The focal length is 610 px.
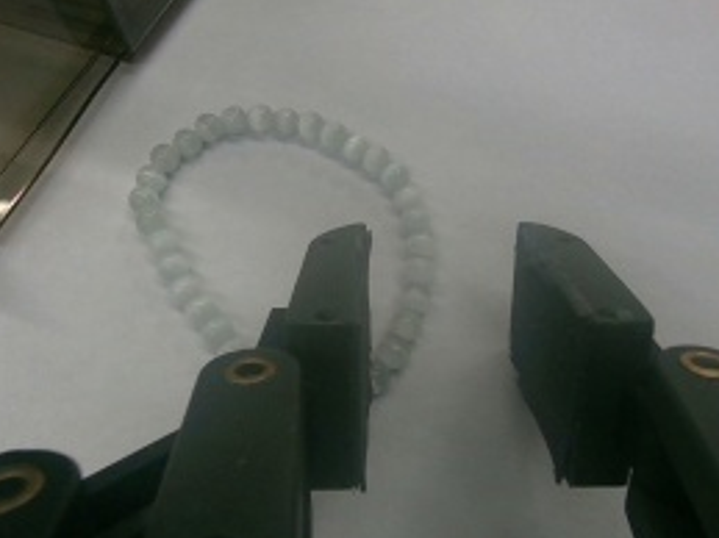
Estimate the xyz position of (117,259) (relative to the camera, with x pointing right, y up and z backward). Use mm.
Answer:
(-48, 2, -123)

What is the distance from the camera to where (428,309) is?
11.4 centimetres

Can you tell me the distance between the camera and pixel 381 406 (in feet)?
0.346

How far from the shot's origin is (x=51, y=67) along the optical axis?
0.130m

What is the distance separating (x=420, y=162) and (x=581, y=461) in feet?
0.247

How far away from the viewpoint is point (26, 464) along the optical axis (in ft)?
0.193

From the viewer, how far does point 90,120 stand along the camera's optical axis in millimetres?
140

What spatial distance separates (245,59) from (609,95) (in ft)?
0.281

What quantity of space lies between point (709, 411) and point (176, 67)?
0.133 metres

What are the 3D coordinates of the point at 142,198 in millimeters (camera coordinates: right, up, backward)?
(-45, 15, -129)

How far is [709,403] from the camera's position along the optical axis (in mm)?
60

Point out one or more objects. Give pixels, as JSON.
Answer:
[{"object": "pale bead bracelet", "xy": [256, 117]}]

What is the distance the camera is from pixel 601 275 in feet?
0.258

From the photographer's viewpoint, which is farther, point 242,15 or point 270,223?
point 242,15

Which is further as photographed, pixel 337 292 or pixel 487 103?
pixel 487 103

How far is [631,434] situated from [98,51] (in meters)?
0.135

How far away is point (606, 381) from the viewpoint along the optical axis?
0.070 metres

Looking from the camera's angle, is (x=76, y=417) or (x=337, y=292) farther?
(x=76, y=417)
